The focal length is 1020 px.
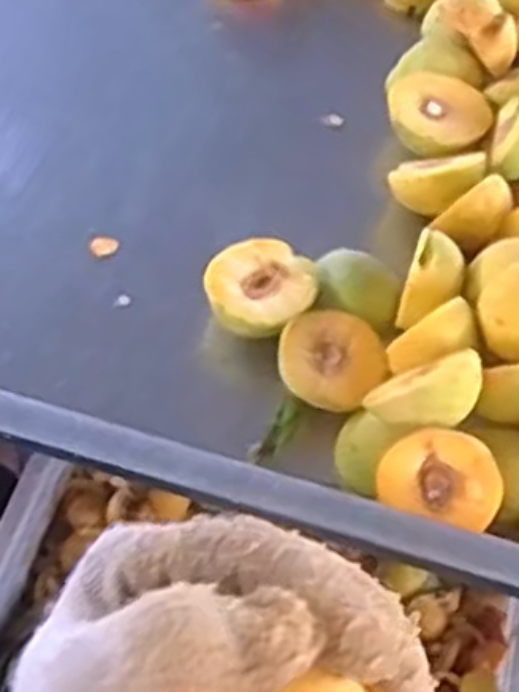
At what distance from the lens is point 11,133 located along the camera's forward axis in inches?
27.41

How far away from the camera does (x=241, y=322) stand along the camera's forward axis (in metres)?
0.584

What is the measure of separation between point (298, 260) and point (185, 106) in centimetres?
18.2

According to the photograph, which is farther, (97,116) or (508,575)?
(97,116)

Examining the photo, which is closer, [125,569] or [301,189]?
[125,569]

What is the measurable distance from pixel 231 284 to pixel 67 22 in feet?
0.975

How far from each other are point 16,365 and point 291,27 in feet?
1.182

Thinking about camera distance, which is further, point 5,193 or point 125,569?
point 5,193

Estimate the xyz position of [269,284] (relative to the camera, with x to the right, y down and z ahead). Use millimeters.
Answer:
(6, -36, 595)

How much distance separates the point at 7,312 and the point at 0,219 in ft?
0.255

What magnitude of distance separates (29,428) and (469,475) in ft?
0.722

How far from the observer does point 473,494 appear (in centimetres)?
50.8

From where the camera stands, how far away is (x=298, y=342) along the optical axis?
22.72 inches

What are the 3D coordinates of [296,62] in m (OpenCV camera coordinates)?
(0.028, -0.212, 0.764)

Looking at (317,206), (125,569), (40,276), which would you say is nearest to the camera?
(125,569)

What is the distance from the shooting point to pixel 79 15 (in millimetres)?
771

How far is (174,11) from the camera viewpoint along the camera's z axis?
78.2cm

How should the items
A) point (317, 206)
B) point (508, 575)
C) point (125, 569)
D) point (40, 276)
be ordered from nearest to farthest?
point (125, 569) → point (508, 575) → point (40, 276) → point (317, 206)

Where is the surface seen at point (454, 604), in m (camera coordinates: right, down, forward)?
(0.127, 0.168, 0.667)

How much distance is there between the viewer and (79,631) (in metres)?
0.265

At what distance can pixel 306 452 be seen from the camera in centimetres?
57.7

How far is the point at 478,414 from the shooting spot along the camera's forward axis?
0.543 meters

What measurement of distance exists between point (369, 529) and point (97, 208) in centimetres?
29.4
